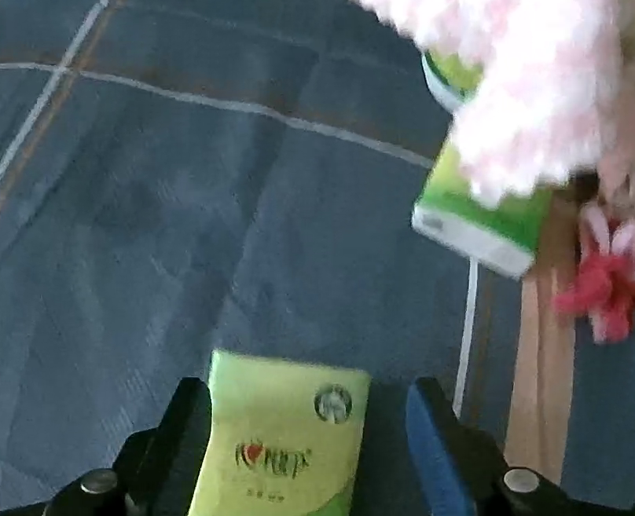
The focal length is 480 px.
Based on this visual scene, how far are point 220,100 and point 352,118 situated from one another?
57mm

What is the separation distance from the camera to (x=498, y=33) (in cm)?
14.7

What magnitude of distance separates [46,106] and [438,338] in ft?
0.638

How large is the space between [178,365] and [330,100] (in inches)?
4.92

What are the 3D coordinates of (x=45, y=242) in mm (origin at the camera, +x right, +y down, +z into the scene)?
(-104, -6, 166)

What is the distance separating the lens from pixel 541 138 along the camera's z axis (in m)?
0.120

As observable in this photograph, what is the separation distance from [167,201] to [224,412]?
86mm

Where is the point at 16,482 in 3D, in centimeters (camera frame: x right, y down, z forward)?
(-10.3, 7.7, 13.0)

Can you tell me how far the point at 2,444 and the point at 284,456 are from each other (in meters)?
0.103

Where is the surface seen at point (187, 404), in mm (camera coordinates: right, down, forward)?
(-29, 32, 101)

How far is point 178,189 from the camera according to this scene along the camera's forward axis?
180 mm

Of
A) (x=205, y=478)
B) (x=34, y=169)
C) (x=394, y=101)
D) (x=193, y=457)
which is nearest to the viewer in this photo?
(x=193, y=457)

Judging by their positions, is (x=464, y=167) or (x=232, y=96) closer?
(x=464, y=167)

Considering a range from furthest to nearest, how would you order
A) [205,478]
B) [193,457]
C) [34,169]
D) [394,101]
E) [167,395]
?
[394,101]
[34,169]
[167,395]
[205,478]
[193,457]

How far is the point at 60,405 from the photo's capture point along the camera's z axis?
0.143 metres

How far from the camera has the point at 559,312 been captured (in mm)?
167

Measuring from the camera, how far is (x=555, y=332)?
164 mm

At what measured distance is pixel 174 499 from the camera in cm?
8.0

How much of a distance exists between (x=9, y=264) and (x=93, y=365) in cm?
5.6

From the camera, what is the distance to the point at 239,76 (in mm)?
202

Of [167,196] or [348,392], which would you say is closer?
[348,392]

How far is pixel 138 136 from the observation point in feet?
0.614

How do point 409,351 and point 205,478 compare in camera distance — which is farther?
point 409,351
